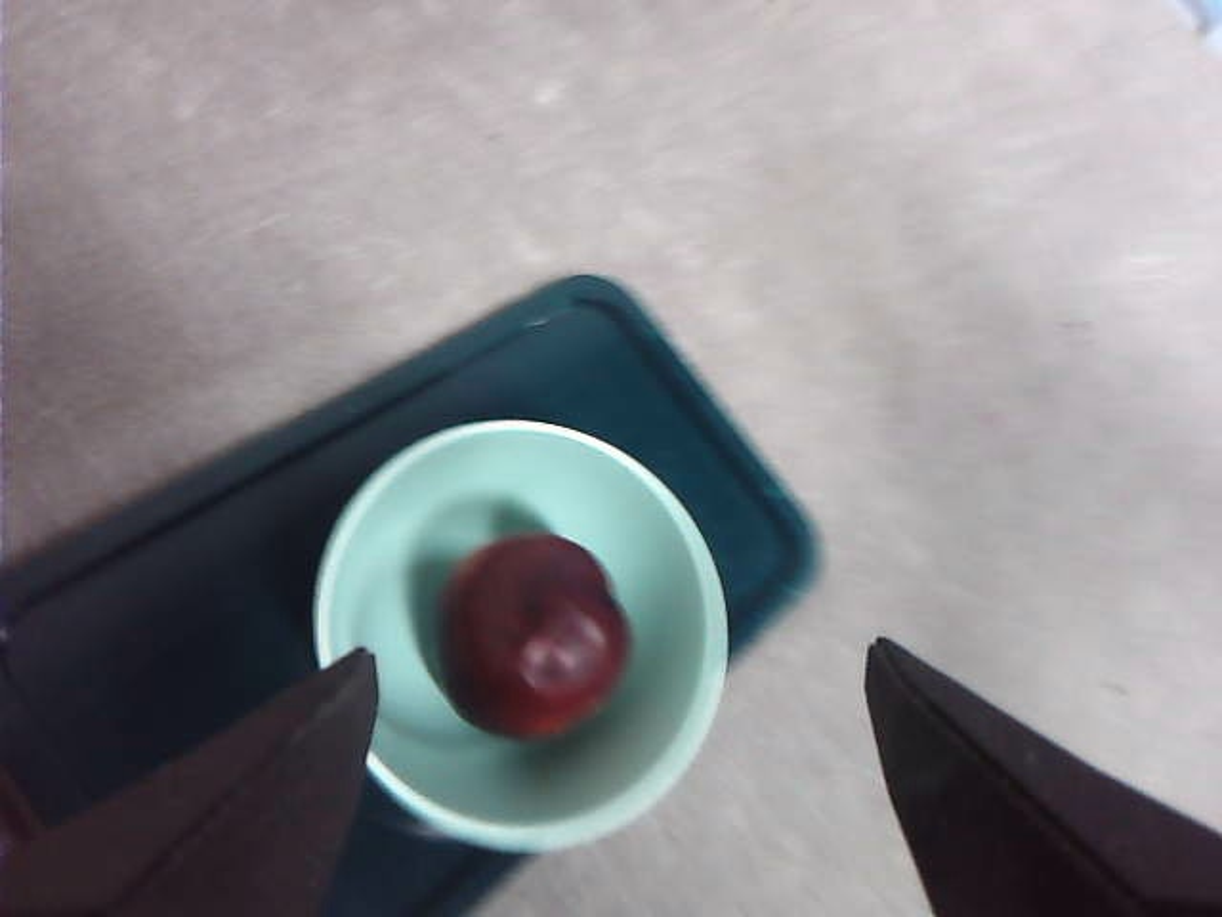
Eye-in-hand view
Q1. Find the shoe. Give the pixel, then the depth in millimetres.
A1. I can't see the shoe here.

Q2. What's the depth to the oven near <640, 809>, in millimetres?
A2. There isn't an oven in this view.

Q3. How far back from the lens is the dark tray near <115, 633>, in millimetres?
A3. Roughly 265 mm.

